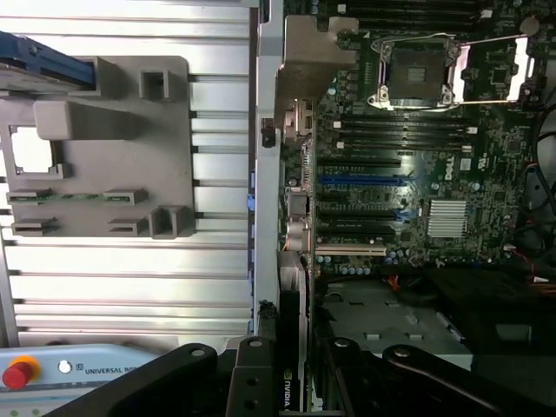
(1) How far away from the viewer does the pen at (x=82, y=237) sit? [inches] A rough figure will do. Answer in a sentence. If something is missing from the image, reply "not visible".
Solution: not visible
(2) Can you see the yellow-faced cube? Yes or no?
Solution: No.
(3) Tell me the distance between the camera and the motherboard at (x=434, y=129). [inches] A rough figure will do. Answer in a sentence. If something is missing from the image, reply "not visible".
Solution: The motherboard at (x=434, y=129) sits about 15 inches away.
